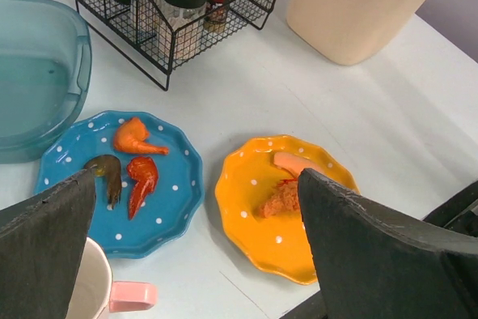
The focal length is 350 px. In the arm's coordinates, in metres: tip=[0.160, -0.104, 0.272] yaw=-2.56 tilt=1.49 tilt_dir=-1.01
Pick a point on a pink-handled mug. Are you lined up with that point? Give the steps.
Pink-handled mug: pixel (103, 296)
Where the gripper would land if lowered straight down: (163, 297)
Gap right in the image: about -0.051 m
Gap up in the image: about -0.019 m
Image right, in the arm's axes = (cos(yaw), sin(yaw)) = (cos(-2.56), sin(-2.56)) = (-0.836, -0.549)
Image up, in the arm's axes = (-sin(yaw), cos(yaw)) = (0.549, -0.836)
Move = gap right * image right + gap up * image up = -0.051 * (-0.836, -0.549) + (-0.019) * (0.549, -0.836) = (0.032, 0.044) m
Goal = tip + move = (0.160, -0.104) + (0.032, 0.044) = (0.192, -0.060) m
Distance to move = sqrt(0.032^2 + 0.044^2) = 0.054 m
Lined up (within 0.02 m)? 0.054 >= 0.02, so no
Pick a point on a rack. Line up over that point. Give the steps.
Rack: pixel (150, 36)
Where the gripper would land if lowered straight down: (163, 297)
Gap right in the image: about -0.042 m
Gap up in the image: about 0.373 m
Image right, in the arm's axes = (cos(yaw), sin(yaw)) = (cos(-2.56), sin(-2.56)) = (-0.836, -0.549)
Image up, in the arm's axes = (-sin(yaw), cos(yaw)) = (0.549, -0.836)
Move = gap right * image right + gap up * image up = -0.042 * (-0.836, -0.549) + 0.373 * (0.549, -0.836) = (0.240, -0.289) m
Goal = tip + move = (0.160, -0.104) + (0.240, -0.289) = (0.400, -0.393) m
Distance to move = sqrt(0.240^2 + (-0.289)^2) = 0.376 m
Lined up to begin with (within 0.02 m)? 0.376 >= 0.02, so no
